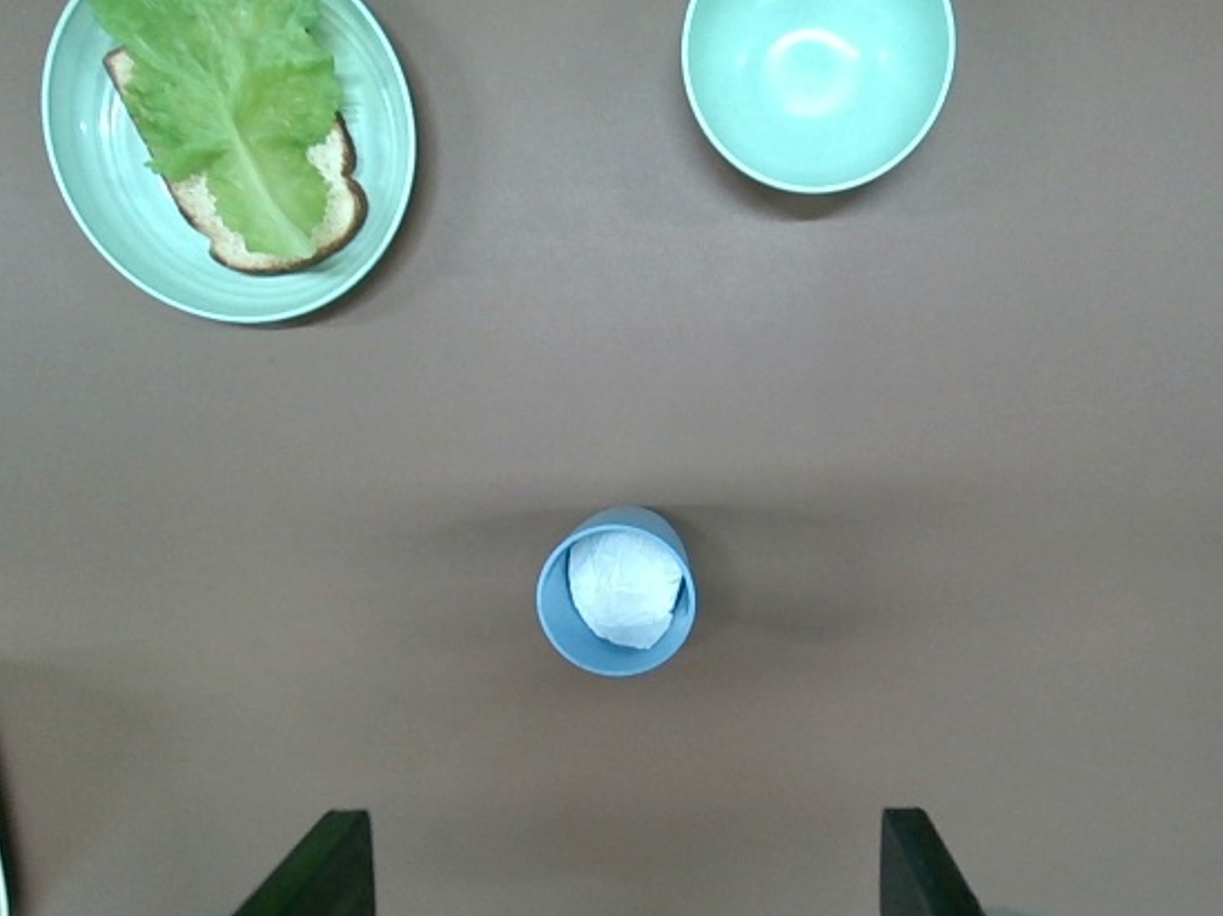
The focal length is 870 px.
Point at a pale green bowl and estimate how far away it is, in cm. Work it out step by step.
Location: (818, 65)
Edges: (682, 76), (952, 76)
Apparent size = 952 - 682 = 270 px
Physical size ~ 13.4 cm
Distance = focal length * physical size / apparent size = 870 * 13.4 / 270 = 43.2 cm
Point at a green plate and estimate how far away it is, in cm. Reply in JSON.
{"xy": [99, 226], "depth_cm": 47.3}
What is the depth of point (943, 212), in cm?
48.9
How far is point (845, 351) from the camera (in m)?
0.506
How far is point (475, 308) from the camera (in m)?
0.502
